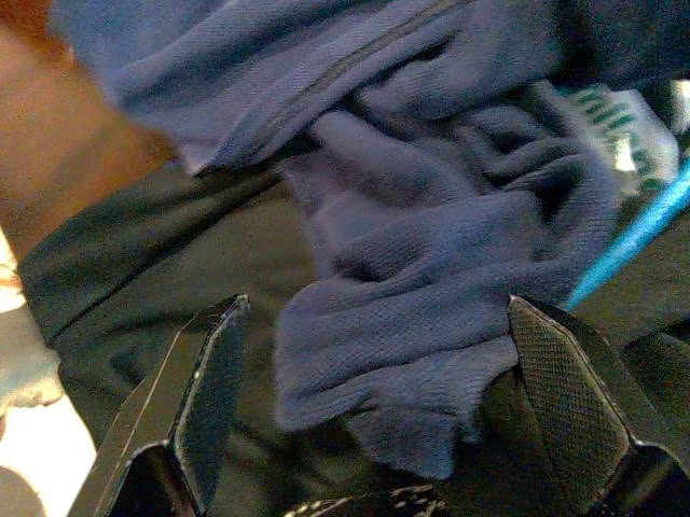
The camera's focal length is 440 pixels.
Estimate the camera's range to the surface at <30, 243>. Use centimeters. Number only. 25.2
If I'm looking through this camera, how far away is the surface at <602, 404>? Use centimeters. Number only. 7.2
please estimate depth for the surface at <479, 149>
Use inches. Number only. 5.6
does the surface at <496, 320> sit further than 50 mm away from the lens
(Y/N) Y.
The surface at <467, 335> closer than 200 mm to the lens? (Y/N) Y.
